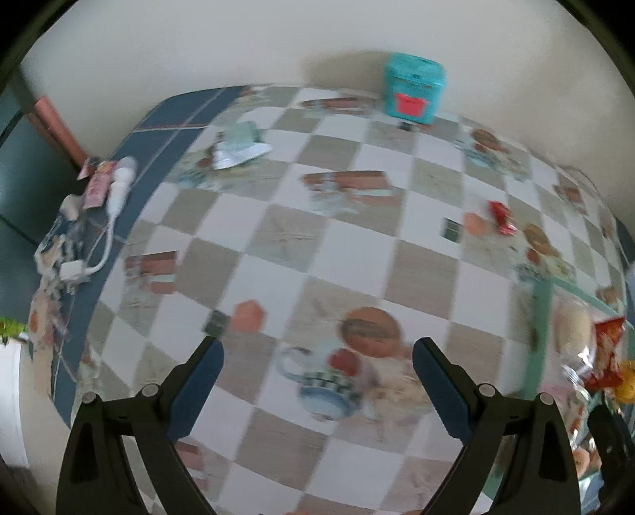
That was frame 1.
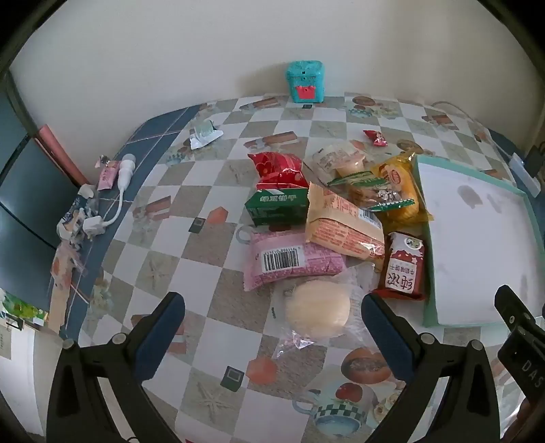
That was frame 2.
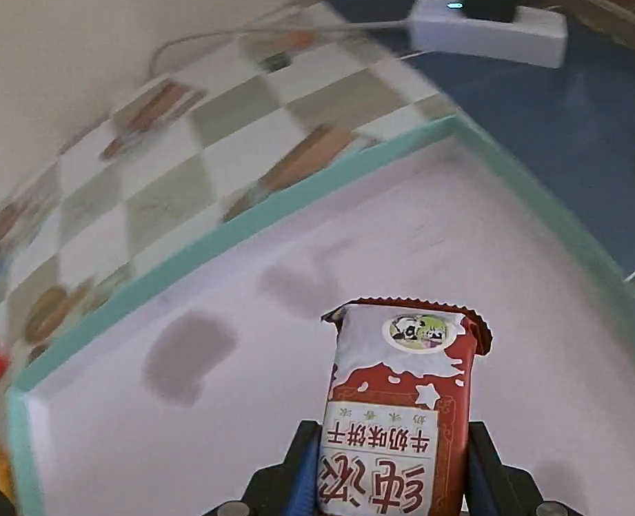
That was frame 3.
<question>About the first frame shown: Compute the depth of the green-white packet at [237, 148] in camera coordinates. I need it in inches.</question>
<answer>9.9 inches</answer>
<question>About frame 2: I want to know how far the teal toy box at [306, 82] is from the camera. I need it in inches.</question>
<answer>13.6 inches</answer>
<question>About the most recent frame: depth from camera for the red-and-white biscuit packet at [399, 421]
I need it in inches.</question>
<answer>3.9 inches</answer>
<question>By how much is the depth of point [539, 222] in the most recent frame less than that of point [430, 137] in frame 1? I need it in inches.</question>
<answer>3.7 inches</answer>
